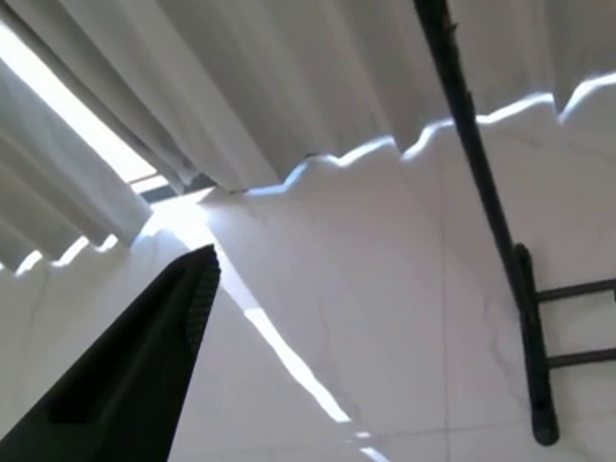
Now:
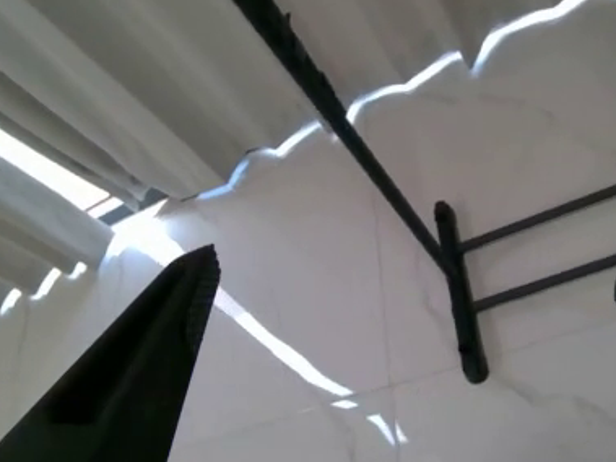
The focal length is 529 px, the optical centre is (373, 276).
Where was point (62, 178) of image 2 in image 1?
[114, 148]
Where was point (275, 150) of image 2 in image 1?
[338, 158]
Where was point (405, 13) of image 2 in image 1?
[505, 46]
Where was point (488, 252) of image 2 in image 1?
[566, 308]
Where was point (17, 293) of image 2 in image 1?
[37, 256]
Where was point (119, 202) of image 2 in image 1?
[164, 182]
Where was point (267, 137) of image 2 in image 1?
[333, 144]
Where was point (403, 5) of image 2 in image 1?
[505, 38]
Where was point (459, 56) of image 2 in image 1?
[549, 98]
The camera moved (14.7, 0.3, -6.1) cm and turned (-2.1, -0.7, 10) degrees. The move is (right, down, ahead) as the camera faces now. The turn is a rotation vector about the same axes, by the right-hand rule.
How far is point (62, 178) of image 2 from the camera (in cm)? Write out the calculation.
Same point in image 1: (114, 148)
Lens distortion: small
With the camera's turn undone = (114, 148) rotated by (2.1, 0.7, -10) degrees = (100, 175)
Disparity in x = 100 − 62 = 38 px
Pixels from centre = 100 − 373 = -273 px
Depth = (focal length × move right − pixels from centre × move ahead) / disparity = (529 × 14.7 − (-273) × (-6.1)) / 38 = (7776.3 − 1665.3) / 38 = 6111 / 38 = 160.8 cm
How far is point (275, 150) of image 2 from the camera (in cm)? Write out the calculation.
Same point in image 1: (338, 158)
Lens distortion: small
With the camera's turn undone = (338, 158) rotated by (2.1, 0.7, -10) degrees = (322, 145)
Disparity in x = 322 − 275 = 47 px
Pixels from centre = 322 − 373 = -51 px
Depth = (focal length × move right − pixels from centre × move ahead) / disparity = (529 × 14.7 − (-51) × (-6.1)) / 47 = (7776.3 − 311.1) / 47 = 7465.2 / 47 = 158.8 cm
